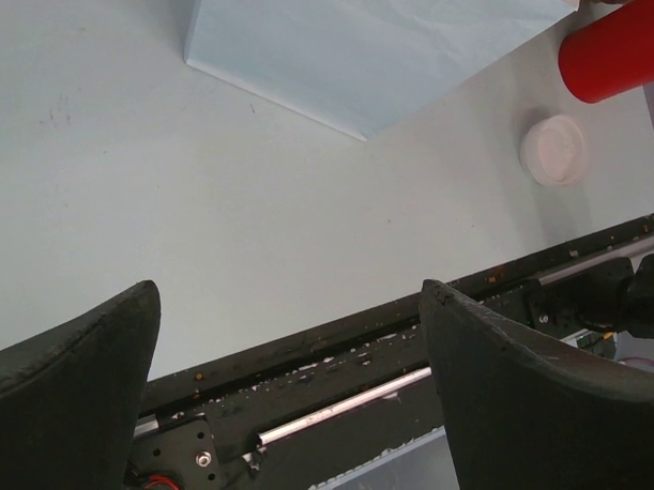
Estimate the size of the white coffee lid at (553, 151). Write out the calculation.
Real size ≈ 8.6 cm
Opposite edges: (546, 119), (560, 184)
Apparent size = √((560 - 546)² + (184 - 119)²) = 66 px
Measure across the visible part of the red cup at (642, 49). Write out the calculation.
Real size ≈ 9.9 cm
Opposite edges: (626, 5), (653, 80)
Apparent size = √((653 - 626)² + (80 - 5)²) = 80 px
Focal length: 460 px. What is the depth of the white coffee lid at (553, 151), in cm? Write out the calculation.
Distance from the camera = focal length × real size / apparent size = 460 × 8.6 / 66 = 59.9 cm
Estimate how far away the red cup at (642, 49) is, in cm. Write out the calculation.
Distance from the camera = focal length × real size / apparent size = 460 × 9.9 / 80 = 56.9 cm
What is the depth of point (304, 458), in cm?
46.2
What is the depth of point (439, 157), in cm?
55.7
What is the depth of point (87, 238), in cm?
41.4
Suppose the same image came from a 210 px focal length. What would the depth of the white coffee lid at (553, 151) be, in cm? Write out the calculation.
Distance from the camera = focal length × real size / apparent size = 210 × 8.6 / 66 = 27.4 cm
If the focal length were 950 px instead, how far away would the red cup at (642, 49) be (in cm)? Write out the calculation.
Distance from the camera = focal length × real size / apparent size = 950 × 9.9 / 80 = 117.6 cm
